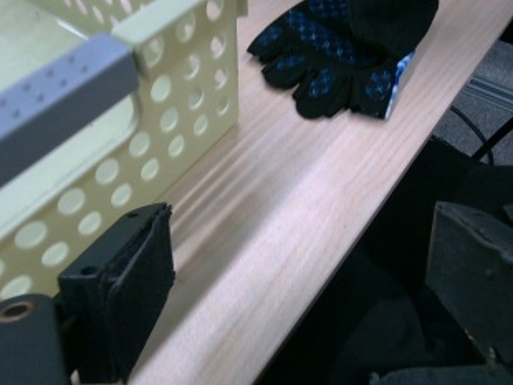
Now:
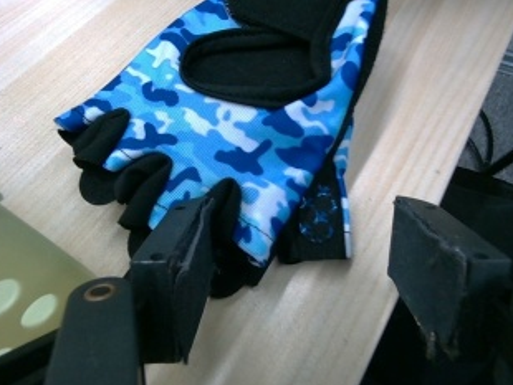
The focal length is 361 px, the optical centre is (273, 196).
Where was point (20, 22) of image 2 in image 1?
out of view
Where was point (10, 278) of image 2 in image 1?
[227, 68]
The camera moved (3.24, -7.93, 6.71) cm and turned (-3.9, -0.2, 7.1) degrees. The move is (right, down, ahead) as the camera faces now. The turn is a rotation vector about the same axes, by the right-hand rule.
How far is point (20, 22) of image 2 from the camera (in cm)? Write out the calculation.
Same point in image 1: out of view, so can't triangulate
Estimated depth ≈ 19.1 cm
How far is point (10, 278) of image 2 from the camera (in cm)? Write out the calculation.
Same point in image 1: (227, 68)
Lens distortion: small
With the camera's turn undone = (227, 68) rotated by (3.9, 0.2, -7.1) degrees = (210, 47)
Disparity in y = 47 - 278 = -231 px
Pixels from centre = 47 - 196 = -149 px
Depth = (focal length · move down - pixels from centre · move ahead) / disparity = (361 · (-7.93) - (-149) · 6.71) / (-231) = (-2862.73 - (-999.79)) / (-231) = -1862.94 / (-231) = 8.1 cm
